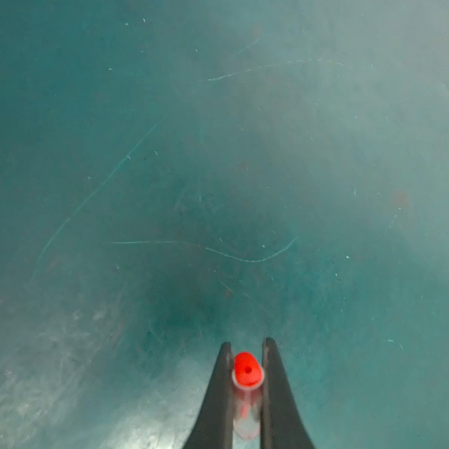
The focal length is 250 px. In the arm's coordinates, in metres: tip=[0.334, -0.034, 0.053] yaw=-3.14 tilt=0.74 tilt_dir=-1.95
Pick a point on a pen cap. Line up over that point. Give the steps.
Pen cap: at (247, 370)
Going straight down, the gripper lands at: (216, 334)
Offset right in the image ≈ -0.005 m (measured parallel to the ground, though from here the point appears right of the landing spot)
Offset up in the image ≈ 0.002 m
Image right, in the arm's axes = (cos(yaw), sin(yaw)) = (cos(-3.14), sin(-3.14)) = (-1.000, -0.002)
Image up, in the arm's axes = (-sin(yaw), cos(yaw)) = (0.002, -1.000)
Move = offset right × image right + offset up × image up = -0.005 × (-1.000, -0.002) + 0.002 × (0.002, -1.000) = (0.005, -0.002) m
Goal = tip + move = (0.334, -0.034) + (0.005, -0.002) = (0.339, -0.036) m
Length of the move = √(0.005² + (-0.002)²) = 0.005 m
Lined up already (within 0.02 m)? 0.005 < 0.02, so yes
